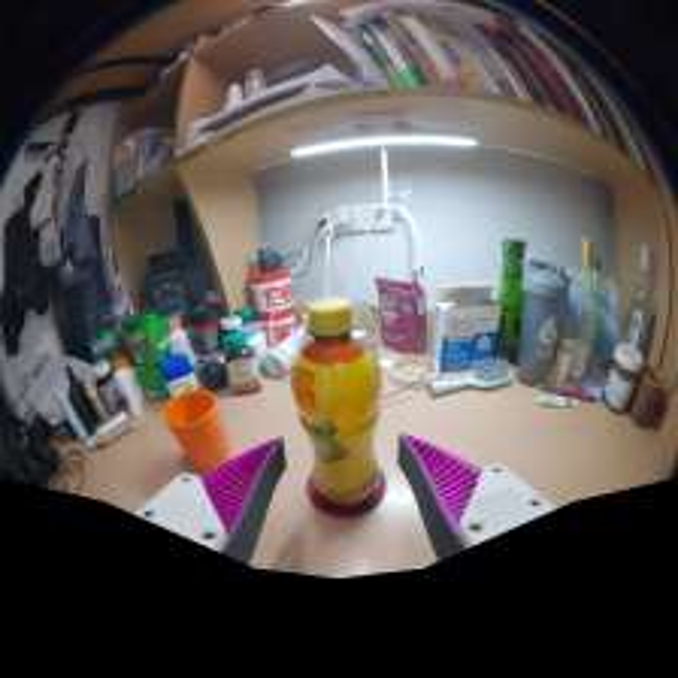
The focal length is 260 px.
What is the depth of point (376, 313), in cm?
63.3
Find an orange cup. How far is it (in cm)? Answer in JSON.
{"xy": [204, 443], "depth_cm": 25.8}
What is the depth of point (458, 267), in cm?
59.7
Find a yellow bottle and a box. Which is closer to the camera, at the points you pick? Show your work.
Yellow bottle: at (334, 379), depth ≈ 15.1 cm
Box: at (467, 316), depth ≈ 42.8 cm
Compare the depths: 15.1 < 42.8
Closer: yellow bottle
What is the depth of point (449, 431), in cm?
33.1
